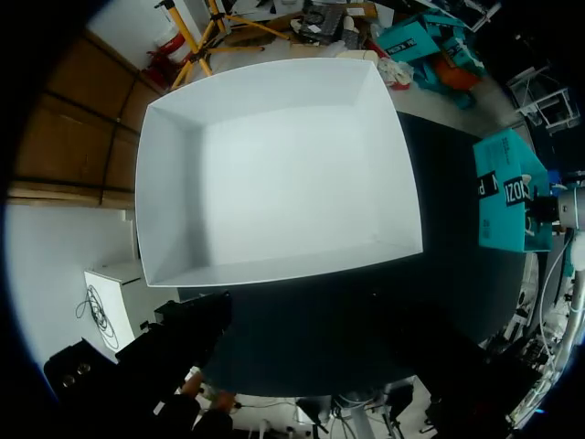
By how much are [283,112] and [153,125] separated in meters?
0.251

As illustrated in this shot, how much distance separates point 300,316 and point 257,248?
15.7 cm

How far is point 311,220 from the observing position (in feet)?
1.128

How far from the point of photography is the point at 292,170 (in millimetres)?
342

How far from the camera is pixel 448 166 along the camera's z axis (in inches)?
13.67

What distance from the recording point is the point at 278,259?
1.115 ft

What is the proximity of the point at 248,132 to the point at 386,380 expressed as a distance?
67.9 cm

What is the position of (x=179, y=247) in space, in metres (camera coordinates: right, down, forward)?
(-0.223, 0.041, 0.310)

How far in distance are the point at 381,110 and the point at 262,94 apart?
202 mm

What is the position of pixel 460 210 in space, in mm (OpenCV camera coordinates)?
(393, -35, 348)

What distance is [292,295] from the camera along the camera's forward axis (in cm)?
34.6

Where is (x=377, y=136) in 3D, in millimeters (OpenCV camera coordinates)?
(128, -143, 271)

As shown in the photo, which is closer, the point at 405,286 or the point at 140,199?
the point at 140,199

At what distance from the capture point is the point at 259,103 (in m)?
0.307

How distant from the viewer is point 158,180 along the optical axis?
0.255 m

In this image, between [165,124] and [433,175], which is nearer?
[165,124]

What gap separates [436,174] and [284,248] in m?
0.373

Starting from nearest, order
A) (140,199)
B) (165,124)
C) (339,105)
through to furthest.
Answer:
1. (140,199)
2. (165,124)
3. (339,105)

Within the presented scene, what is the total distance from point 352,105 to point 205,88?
0.285 metres

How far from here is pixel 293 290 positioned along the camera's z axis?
0.346 metres

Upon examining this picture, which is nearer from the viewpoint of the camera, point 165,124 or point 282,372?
point 165,124

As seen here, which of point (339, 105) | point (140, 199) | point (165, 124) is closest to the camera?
point (140, 199)

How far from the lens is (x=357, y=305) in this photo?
34.7 centimetres
